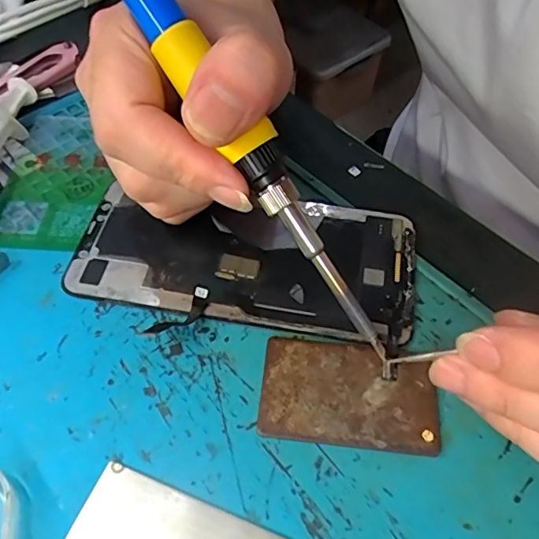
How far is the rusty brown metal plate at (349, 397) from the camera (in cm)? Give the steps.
Opposite edges: (261, 385), (438, 407)
Physical size ≈ 6.3 cm
Size in pixels = √((438 − 261)² + (407 − 385)²) = 178 px
Focal length ≈ 510 px
Distance from the camera = focal length × physical size / size in pixels = 510 × 6.3 / 178 = 18.1 cm
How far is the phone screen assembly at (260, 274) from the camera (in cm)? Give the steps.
Opposite edges: (83, 232), (413, 283)
Physical size ≈ 13.8 cm
Size in pixels = √((413 − 83)² + (283 − 232)²) = 334 px
Distance from the camera = focal length × physical size / size in pixels = 510 × 13.8 / 334 = 21.1 cm
